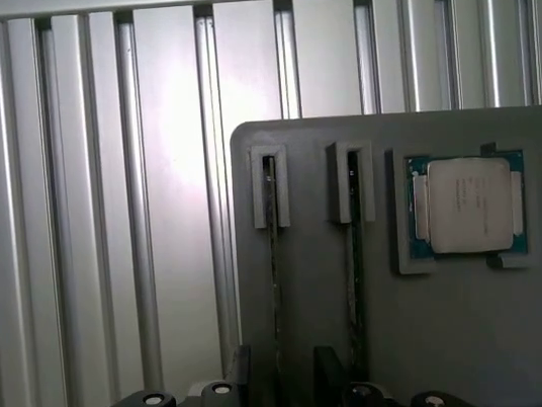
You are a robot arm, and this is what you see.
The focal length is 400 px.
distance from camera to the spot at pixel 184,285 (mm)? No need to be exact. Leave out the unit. 197
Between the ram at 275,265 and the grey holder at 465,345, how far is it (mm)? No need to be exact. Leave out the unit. 100
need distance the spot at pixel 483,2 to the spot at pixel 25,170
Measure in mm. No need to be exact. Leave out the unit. 246
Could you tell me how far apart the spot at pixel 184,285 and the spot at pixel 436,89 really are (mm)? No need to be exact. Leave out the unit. 160
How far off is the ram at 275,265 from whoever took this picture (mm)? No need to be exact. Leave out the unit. 186
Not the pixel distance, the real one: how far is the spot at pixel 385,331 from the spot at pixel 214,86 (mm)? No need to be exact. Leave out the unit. 147
